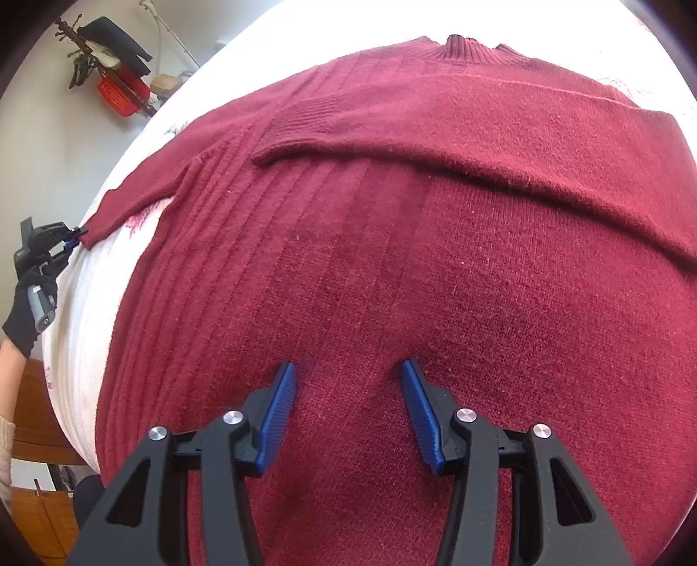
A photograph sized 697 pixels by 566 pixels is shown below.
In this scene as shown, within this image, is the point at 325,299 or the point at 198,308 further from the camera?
the point at 198,308

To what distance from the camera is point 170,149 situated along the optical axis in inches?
10.32

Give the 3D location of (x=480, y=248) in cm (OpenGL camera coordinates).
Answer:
(5.8, 2.1, -10.7)

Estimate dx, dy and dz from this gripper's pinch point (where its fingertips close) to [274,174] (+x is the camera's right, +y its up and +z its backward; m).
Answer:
(-0.053, 0.121, -0.037)

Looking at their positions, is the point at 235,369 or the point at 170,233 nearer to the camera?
the point at 235,369

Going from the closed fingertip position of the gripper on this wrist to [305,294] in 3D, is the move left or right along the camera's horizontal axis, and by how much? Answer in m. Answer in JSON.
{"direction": "left", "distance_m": 0.021}

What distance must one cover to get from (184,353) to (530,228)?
201mm

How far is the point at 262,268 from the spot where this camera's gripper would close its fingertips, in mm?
68

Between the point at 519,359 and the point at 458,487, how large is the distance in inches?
2.27

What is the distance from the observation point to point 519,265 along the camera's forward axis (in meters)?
0.099

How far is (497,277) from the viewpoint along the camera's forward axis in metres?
0.100

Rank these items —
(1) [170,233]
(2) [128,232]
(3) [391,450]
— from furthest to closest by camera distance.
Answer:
(2) [128,232] → (1) [170,233] → (3) [391,450]

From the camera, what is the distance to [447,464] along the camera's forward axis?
0.060 meters

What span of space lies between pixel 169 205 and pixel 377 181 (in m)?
0.190

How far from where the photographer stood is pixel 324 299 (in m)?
0.117

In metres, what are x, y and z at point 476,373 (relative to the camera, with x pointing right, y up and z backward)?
(0.049, -0.029, -0.091)

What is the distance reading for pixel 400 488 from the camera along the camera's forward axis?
0.084 meters

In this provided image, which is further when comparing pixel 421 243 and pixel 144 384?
pixel 144 384

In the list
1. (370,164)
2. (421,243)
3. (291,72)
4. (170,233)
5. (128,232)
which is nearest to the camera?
(421,243)

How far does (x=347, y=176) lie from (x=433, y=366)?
10.7cm

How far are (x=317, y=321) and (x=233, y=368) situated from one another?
1.93 inches

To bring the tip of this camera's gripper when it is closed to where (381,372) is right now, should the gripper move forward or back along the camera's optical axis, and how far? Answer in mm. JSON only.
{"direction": "back", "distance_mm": 27}

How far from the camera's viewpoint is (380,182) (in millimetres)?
131

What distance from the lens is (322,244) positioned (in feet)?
0.413

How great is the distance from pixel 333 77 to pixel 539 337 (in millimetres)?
289

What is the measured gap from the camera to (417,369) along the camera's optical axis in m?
0.094

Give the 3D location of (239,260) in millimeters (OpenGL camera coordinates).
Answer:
(-63, 21, -142)
